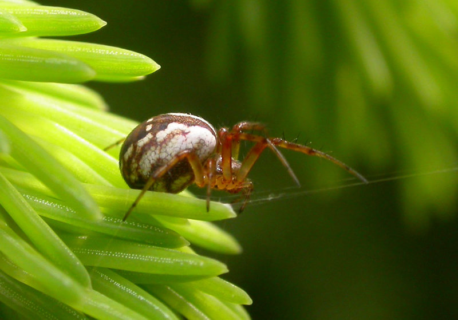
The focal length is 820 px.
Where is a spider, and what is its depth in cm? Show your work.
Position in the image: (199, 157)
Edge pixels: (107, 147), (366, 182)
Apparent span = √((366 − 107)² + (182 − 147)²) = 261 px
Real span ≈ 1.2 cm
Depth = focal length × real span / apparent span = 820 × 1.2 / 261 = 3.8 cm
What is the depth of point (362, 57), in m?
0.039
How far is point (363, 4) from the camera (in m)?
0.038
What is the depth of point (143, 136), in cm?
3.5
